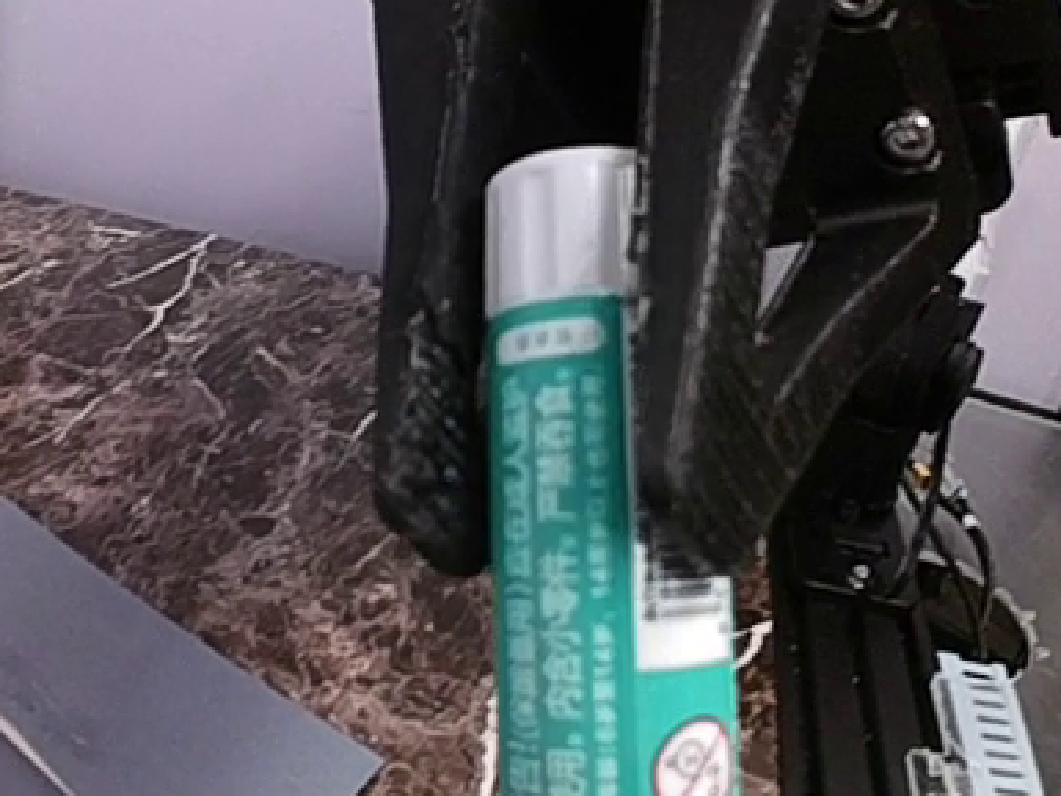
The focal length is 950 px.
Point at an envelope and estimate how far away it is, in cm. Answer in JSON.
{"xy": [20, 734], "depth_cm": 27.2}
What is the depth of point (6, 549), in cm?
34.2
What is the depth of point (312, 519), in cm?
41.9
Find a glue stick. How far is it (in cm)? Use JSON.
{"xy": [615, 643], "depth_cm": 7.7}
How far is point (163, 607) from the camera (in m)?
0.35
